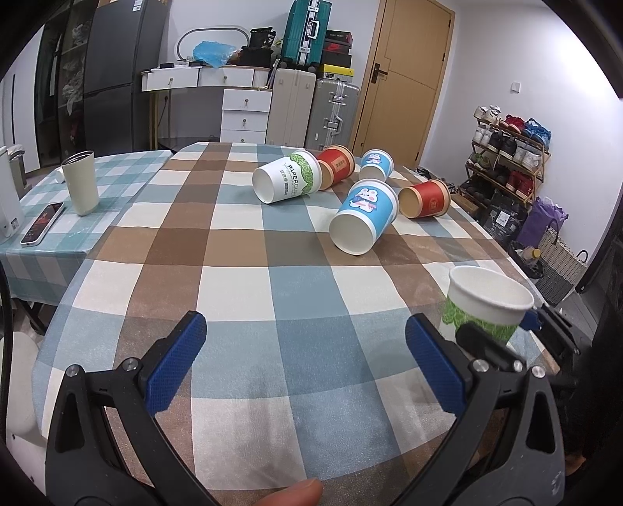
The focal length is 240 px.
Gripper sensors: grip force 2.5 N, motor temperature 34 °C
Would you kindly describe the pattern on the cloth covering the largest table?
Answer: Blue, brown and white checks
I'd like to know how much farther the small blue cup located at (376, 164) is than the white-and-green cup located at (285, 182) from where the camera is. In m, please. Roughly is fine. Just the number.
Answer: 0.12
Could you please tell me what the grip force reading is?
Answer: 2.5 N
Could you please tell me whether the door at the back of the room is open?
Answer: No, it's closed
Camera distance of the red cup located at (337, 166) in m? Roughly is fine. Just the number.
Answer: 0.40
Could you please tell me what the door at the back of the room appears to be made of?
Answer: Wood
